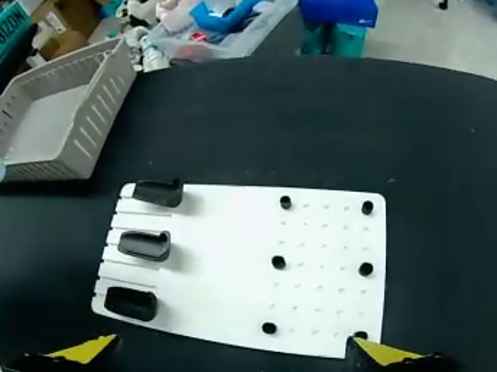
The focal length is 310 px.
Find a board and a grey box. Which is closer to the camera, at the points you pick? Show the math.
Board: pixel (315, 286), depth ≈ 26.6 cm
Grey box: pixel (55, 110), depth ≈ 49.9 cm
Comparison: 26.6 < 49.9
Closer to the camera: board
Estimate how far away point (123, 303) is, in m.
0.269
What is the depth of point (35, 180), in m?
0.434
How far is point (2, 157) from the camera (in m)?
0.501
